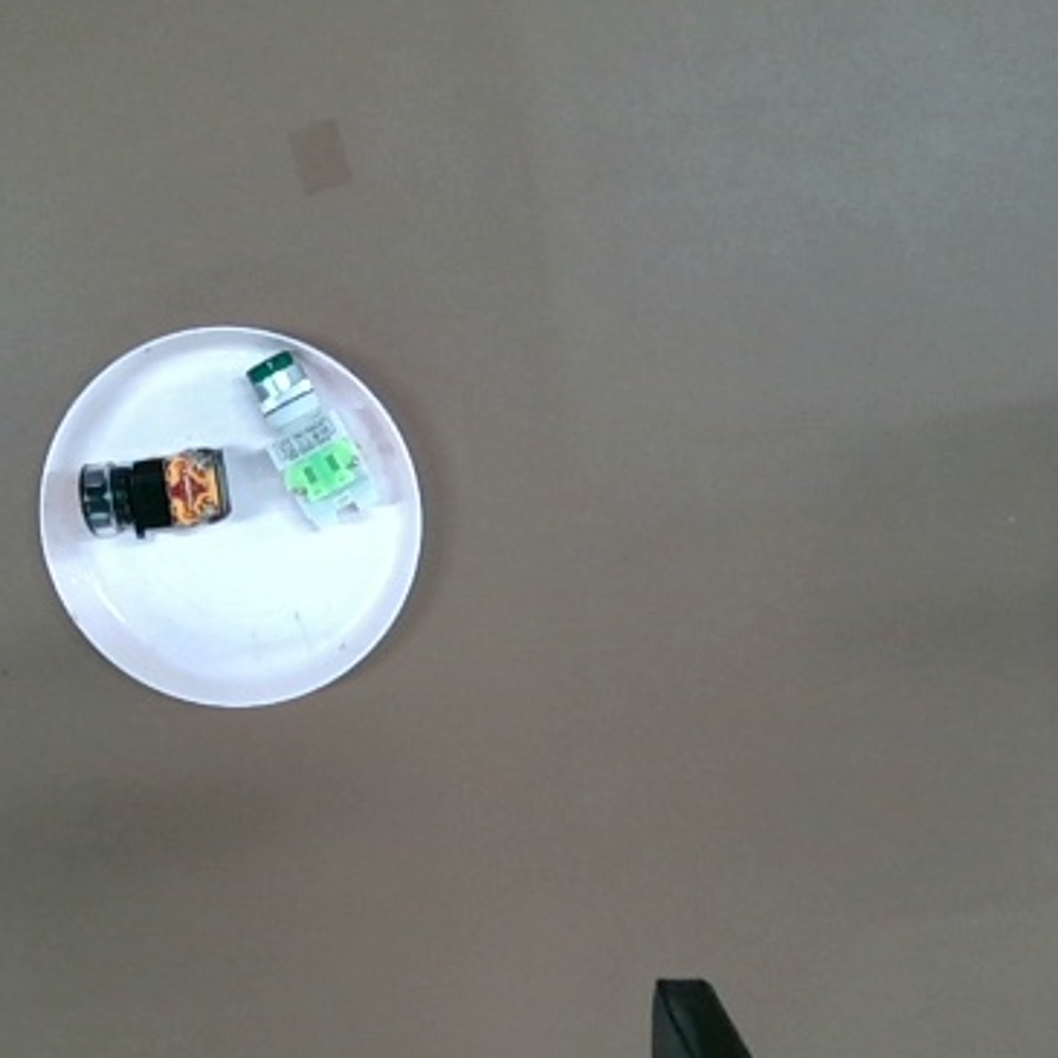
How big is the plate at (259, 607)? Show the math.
True size: about 18.6 cm
Edges: (42, 517), (421, 517)
Size in pixels = 421 - 42 = 379 px
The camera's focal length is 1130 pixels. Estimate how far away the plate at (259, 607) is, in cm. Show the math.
Depth = focal length * true size / size in pixels = 1130 * 18.6 / 379 = 55.5 cm
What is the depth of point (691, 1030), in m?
0.133
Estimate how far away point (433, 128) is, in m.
0.522
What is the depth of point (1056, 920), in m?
0.590
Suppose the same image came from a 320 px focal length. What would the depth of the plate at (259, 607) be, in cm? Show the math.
Depth = focal length * true size / size in pixels = 320 * 18.6 / 379 = 15.7 cm
